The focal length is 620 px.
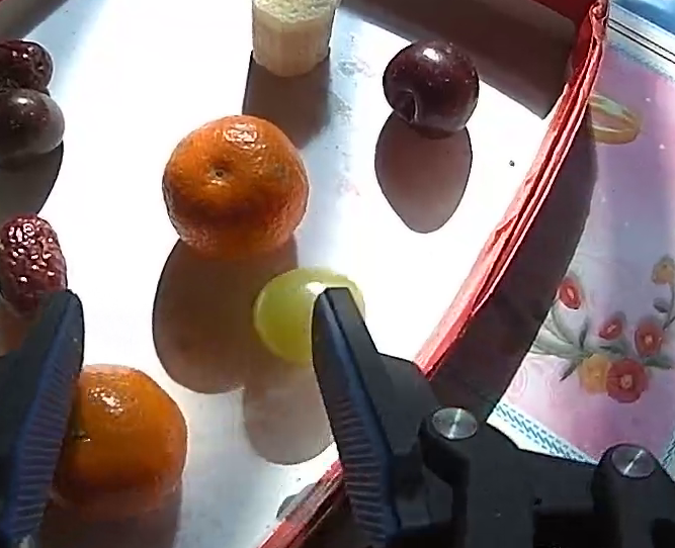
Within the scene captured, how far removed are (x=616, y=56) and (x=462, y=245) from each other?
96 mm

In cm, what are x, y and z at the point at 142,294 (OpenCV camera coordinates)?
(-5.3, 0.6, 16.5)

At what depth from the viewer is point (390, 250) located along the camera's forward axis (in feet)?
0.56

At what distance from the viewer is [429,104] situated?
166 millimetres

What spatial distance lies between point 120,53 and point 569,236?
161 millimetres

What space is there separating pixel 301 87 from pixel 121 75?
0.06 metres

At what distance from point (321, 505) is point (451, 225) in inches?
3.36

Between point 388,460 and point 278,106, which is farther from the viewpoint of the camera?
point 278,106

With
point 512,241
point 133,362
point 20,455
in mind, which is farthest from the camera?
point 133,362

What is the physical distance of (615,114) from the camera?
0.612ft

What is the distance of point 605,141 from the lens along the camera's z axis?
183 millimetres

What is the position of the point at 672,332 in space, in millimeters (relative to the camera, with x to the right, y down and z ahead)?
(96, 21, 159)

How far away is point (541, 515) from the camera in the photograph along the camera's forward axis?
79mm

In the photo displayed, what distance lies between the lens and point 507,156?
7.02 inches

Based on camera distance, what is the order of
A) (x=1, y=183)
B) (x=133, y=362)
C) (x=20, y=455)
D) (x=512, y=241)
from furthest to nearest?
(x=1, y=183) > (x=133, y=362) > (x=512, y=241) > (x=20, y=455)

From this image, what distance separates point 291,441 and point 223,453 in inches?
0.67

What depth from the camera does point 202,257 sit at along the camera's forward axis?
0.17 meters

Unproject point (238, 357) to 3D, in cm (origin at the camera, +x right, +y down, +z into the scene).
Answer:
(-2.5, 2.2, 15.9)

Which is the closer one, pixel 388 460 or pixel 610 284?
pixel 388 460

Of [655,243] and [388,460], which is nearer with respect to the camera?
[388,460]

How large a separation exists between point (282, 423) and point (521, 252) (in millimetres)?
79

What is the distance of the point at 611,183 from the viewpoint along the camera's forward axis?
0.580ft

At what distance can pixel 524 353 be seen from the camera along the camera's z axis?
16.0 centimetres
